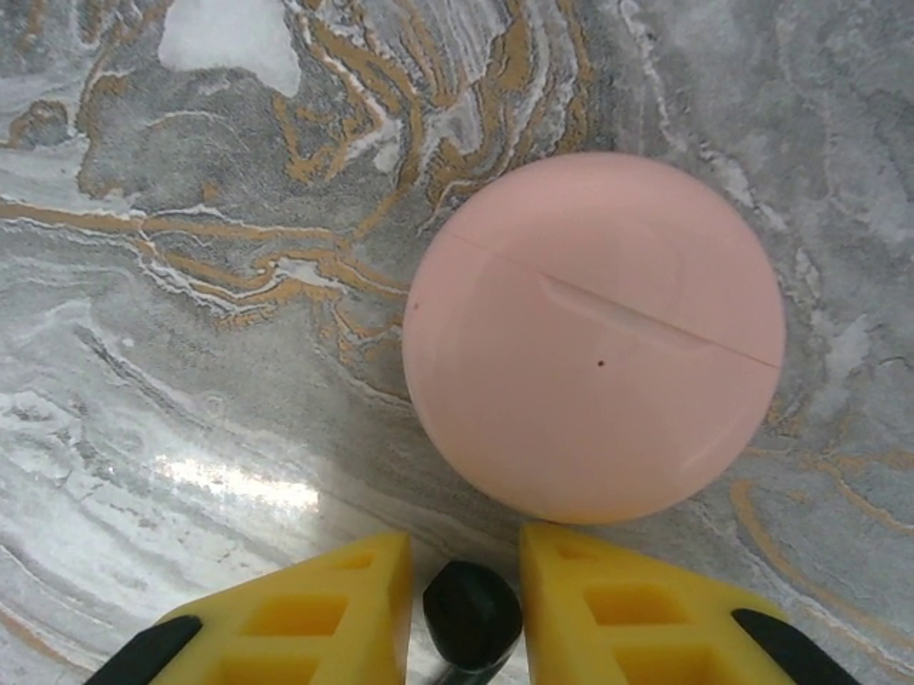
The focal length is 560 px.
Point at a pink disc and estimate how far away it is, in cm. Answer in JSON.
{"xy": [594, 321], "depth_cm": 6.7}
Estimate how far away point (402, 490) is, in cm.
9.3
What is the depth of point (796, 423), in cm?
8.8
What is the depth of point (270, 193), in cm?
8.5
